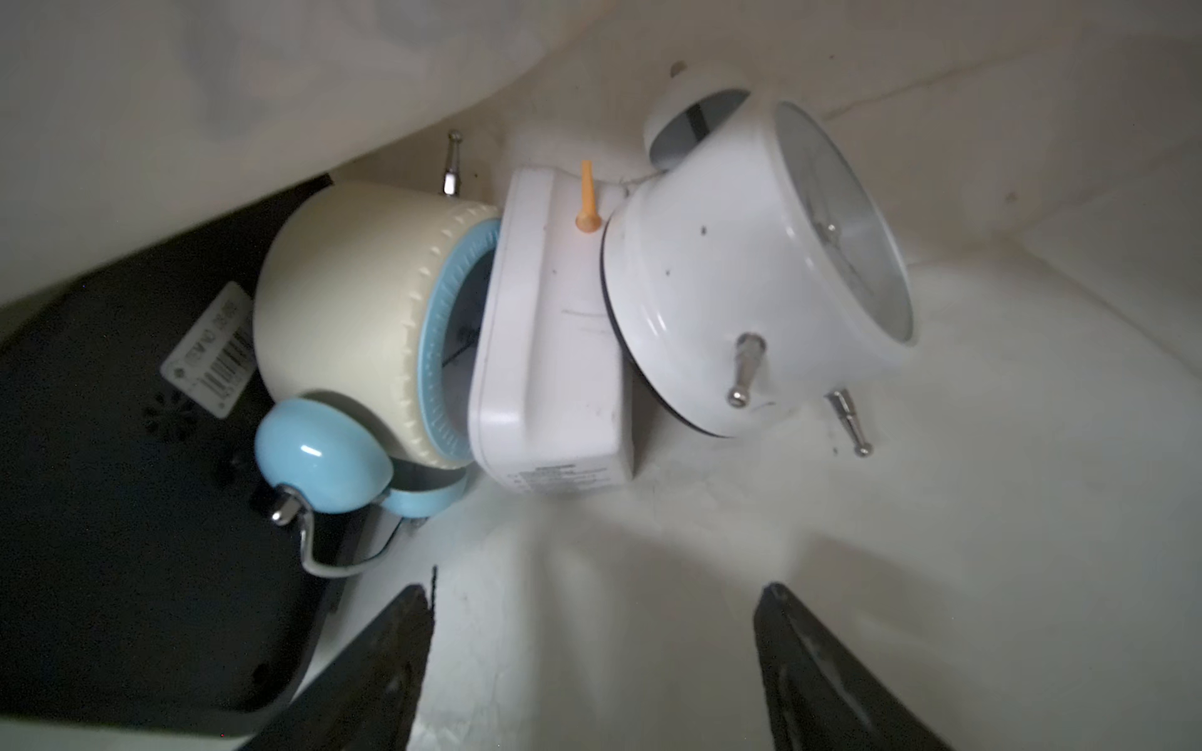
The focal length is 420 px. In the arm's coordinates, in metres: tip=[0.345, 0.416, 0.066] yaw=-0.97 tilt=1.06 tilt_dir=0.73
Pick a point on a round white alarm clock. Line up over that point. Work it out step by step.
Round white alarm clock: at (735, 273)
Where the gripper would land: (621, 624)
Gap right in the picture: about 0.038 m
Gap up in the picture: about 0.060 m
Picture right, in the arm's axes = (cos(yaw), sin(yaw)) = (cos(-0.97), sin(-0.97)) = (0.565, -0.825)
Picture up, in the arm's axes = (-sin(yaw), cos(yaw)) = (0.825, 0.565)
Move = gap right * picture right + gap up * picture up = 0.038 * (0.565, -0.825) + 0.060 * (0.825, 0.565) = (0.071, 0.003) m
Target = tip + move = (0.345, 0.416) + (0.071, 0.003) = (0.416, 0.419) m
Distance to move = sqrt(0.071^2 + 0.003^2) = 0.071 m
Lined up to begin with (within 0.02 m)? 0.071 >= 0.02, so no
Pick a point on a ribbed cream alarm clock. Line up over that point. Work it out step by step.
Ribbed cream alarm clock: at (339, 306)
Where the gripper would land: (621, 624)
Gap right in the picture: about -0.063 m
Gap up in the picture: about 0.065 m
Picture right, in the arm's axes = (cos(yaw), sin(yaw)) = (cos(-0.97), sin(-0.97)) = (0.565, -0.825)
Picture up, in the arm's axes = (-sin(yaw), cos(yaw)) = (0.825, 0.565)
Move = gap right * picture right + gap up * picture up = -0.063 * (0.565, -0.825) + 0.065 * (0.825, 0.565) = (0.018, 0.089) m
Target = tip + move = (0.345, 0.416) + (0.018, 0.089) = (0.363, 0.505) m
Distance to move = sqrt(0.018^2 + 0.089^2) = 0.091 m
Lined up to begin with (within 0.02 m)? 0.091 >= 0.02, so no
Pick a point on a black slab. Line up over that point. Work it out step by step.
Black slab: at (130, 521)
Where the gripper would land: (621, 624)
Gap right in the picture: about -0.097 m
Gap up in the picture: about 0.014 m
Picture right, in the arm's axes = (cos(yaw), sin(yaw)) = (cos(-0.97), sin(-0.97)) = (0.565, -0.825)
Picture up, in the arm's axes = (-sin(yaw), cos(yaw)) = (0.825, 0.565)
Move = gap right * picture right + gap up * picture up = -0.097 * (0.565, -0.825) + 0.014 * (0.825, 0.565) = (-0.043, 0.088) m
Target = tip + move = (0.345, 0.416) + (-0.043, 0.088) = (0.302, 0.504) m
Distance to move = sqrt((-0.043)^2 + 0.088^2) = 0.098 m
Lined up to begin with (within 0.02 m)? 0.098 >= 0.02, so no
